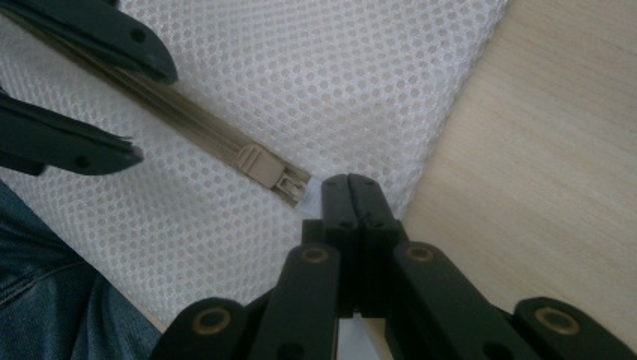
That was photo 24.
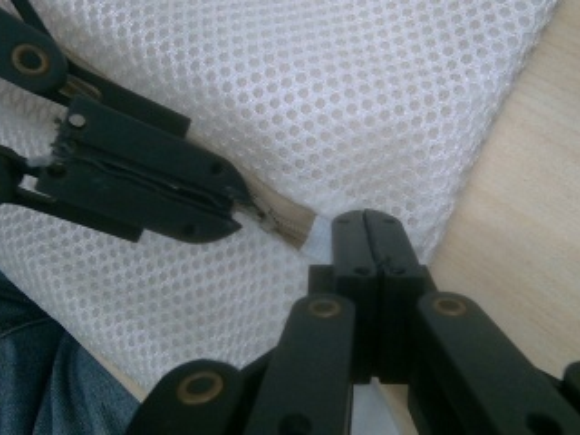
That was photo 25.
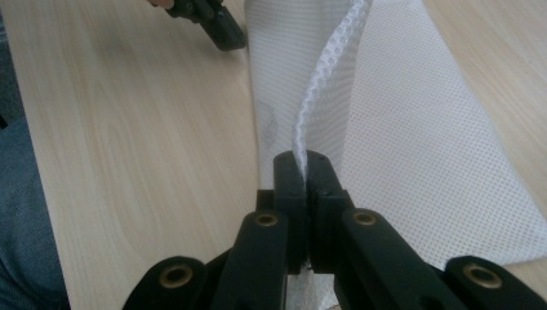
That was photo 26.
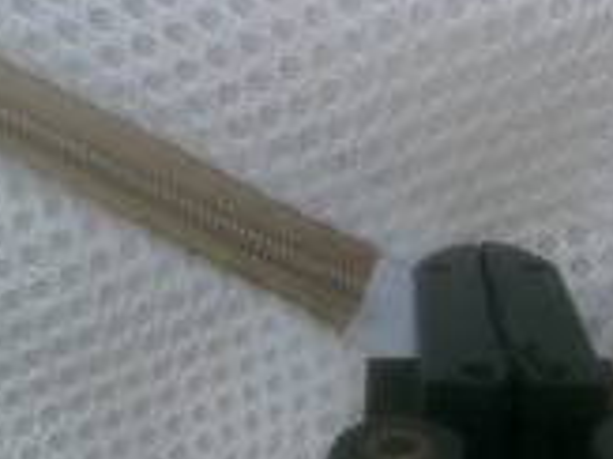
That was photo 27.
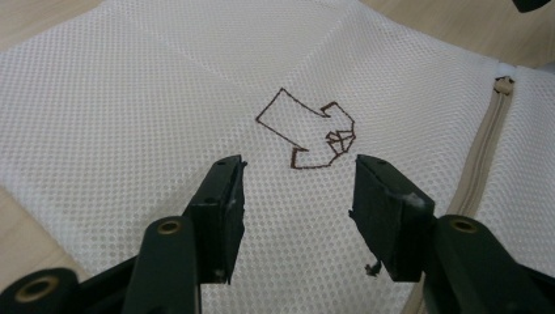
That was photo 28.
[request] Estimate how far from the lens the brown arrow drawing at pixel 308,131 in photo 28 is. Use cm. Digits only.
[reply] 18.7
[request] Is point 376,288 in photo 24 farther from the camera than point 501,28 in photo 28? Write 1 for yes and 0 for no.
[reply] 0
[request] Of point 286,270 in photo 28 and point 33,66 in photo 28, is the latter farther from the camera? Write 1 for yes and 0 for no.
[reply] 1
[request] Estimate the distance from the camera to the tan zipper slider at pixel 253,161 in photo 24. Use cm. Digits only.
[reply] 11.2
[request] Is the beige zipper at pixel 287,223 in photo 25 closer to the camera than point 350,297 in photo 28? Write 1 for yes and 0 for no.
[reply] 1
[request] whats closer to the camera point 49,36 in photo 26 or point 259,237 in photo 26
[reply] point 259,237 in photo 26
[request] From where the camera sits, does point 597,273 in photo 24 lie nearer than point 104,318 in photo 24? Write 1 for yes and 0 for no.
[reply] 1
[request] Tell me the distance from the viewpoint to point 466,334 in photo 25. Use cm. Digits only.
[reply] 5.0
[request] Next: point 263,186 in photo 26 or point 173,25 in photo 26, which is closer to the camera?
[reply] point 263,186 in photo 26
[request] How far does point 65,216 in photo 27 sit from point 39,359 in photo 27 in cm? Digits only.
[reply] 1.8
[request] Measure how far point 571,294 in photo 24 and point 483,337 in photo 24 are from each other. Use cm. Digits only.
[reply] 7.7
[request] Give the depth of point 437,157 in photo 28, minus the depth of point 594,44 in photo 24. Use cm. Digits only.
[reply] 8.5
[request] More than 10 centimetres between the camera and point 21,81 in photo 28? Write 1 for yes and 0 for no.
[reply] 1
